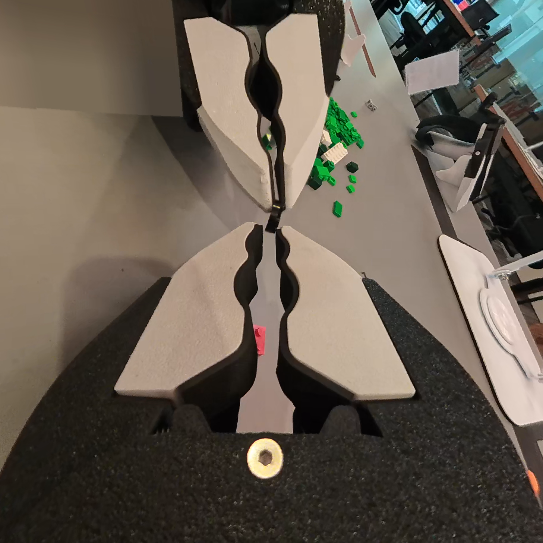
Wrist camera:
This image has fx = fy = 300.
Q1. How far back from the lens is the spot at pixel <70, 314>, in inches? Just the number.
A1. 5.0

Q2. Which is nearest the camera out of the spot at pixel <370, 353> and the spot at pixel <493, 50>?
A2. spot at pixel <370, 353>

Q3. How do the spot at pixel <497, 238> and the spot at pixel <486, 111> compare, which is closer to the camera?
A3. spot at pixel <486, 111>

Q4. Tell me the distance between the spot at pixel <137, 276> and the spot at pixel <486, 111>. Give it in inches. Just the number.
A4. 21.8

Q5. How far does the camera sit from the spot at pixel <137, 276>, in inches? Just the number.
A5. 5.9

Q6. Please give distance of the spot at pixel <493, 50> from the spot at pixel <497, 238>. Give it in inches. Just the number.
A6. 151.9

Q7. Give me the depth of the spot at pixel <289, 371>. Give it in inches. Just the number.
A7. 2.9

